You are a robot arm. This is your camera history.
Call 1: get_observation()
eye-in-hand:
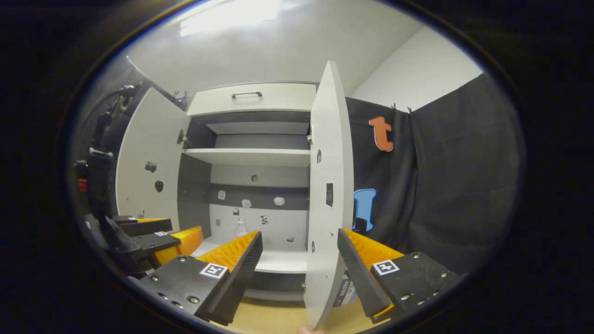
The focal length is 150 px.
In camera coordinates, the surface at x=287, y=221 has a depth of 76.7 cm.
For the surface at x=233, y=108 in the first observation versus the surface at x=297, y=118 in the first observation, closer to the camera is the surface at x=233, y=108 in the first observation.
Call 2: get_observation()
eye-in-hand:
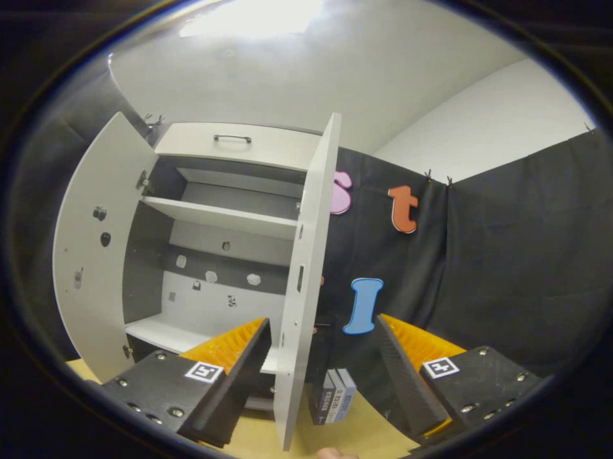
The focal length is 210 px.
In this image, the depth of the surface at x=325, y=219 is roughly 28.0 cm.
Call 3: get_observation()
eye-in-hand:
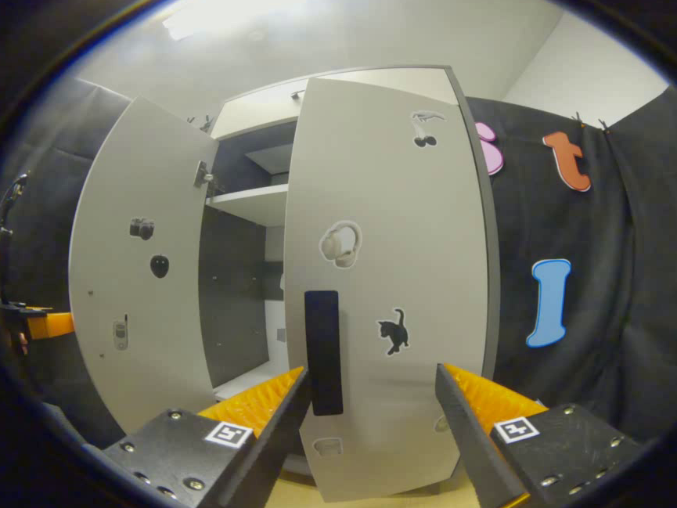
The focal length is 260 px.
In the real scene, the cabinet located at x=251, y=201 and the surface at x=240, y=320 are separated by 36.6 cm, point to point.
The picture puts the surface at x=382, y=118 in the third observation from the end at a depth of 85.3 cm.
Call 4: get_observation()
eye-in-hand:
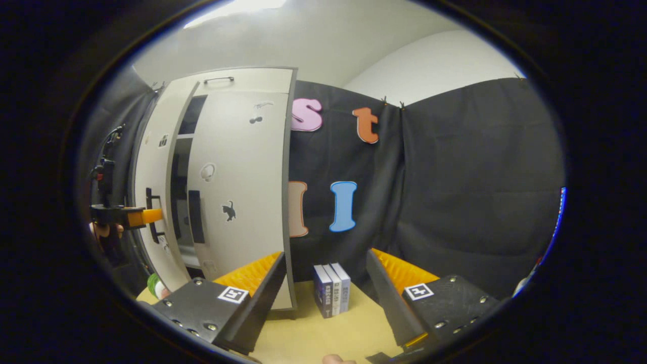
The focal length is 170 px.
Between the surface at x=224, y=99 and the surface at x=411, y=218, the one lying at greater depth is the surface at x=411, y=218.
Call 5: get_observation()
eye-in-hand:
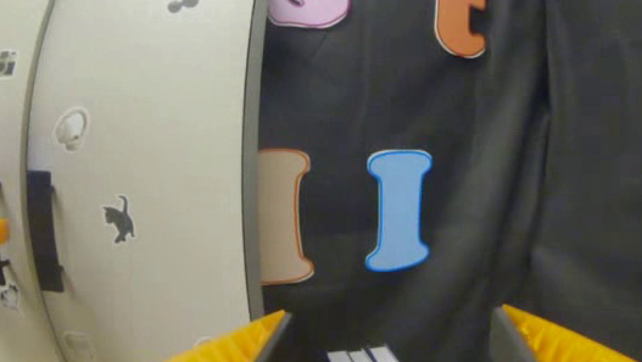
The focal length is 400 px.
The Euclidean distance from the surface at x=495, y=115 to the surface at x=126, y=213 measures 81.2 cm.
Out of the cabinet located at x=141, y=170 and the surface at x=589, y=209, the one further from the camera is the surface at x=589, y=209.
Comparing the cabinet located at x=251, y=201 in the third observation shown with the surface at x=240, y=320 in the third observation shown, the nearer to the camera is the cabinet located at x=251, y=201 in the third observation shown.
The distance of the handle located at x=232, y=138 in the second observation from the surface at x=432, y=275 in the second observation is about 108.4 cm.
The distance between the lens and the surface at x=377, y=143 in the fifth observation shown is 85.8 cm.
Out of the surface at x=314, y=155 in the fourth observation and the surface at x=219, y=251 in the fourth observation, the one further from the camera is the surface at x=314, y=155 in the fourth observation.
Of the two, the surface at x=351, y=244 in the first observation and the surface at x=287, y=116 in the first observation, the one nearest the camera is the surface at x=351, y=244 in the first observation.
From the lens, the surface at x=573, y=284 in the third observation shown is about 53.0 cm away.
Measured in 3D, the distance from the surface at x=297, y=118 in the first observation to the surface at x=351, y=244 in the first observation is 57.8 cm.
